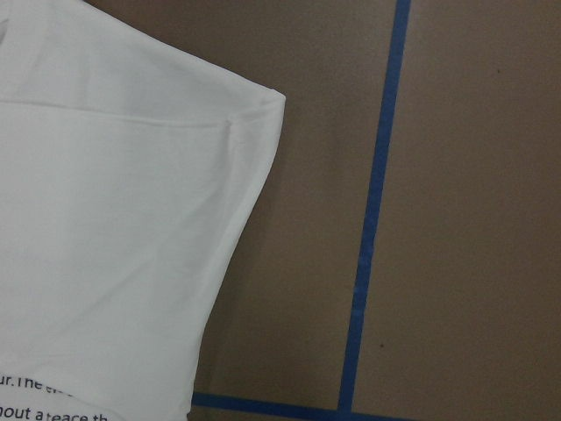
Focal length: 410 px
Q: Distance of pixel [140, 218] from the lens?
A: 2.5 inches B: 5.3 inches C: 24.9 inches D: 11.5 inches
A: D
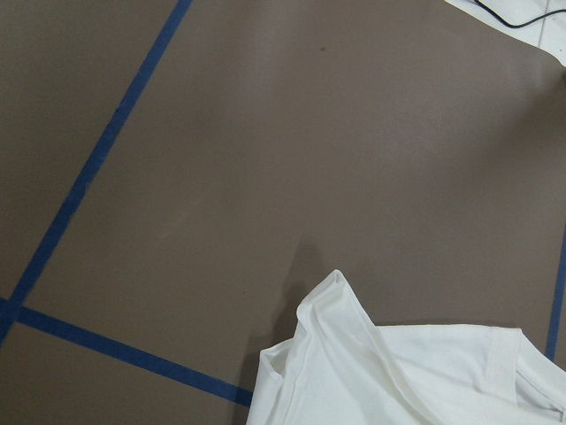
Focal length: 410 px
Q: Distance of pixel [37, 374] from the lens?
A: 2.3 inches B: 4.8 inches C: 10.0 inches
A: C
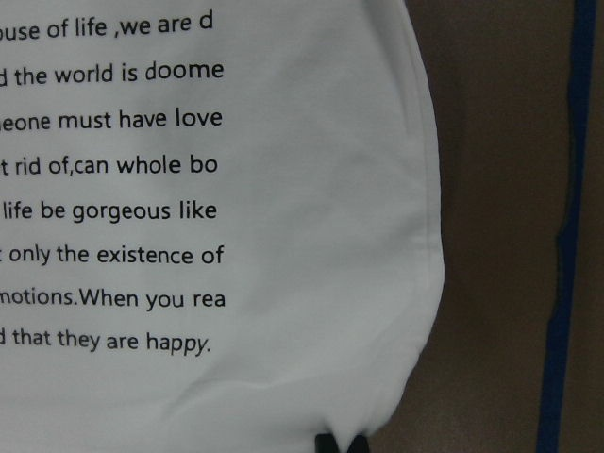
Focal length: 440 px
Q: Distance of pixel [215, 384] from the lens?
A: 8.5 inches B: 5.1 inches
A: A
